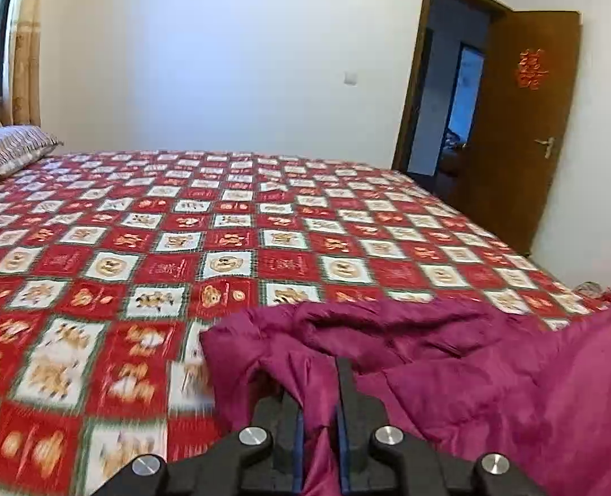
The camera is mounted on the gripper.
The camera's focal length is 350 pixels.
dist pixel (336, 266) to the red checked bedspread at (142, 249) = 0.3 meters
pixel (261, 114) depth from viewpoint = 2.2 meters
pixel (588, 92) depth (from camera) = 1.6 meters
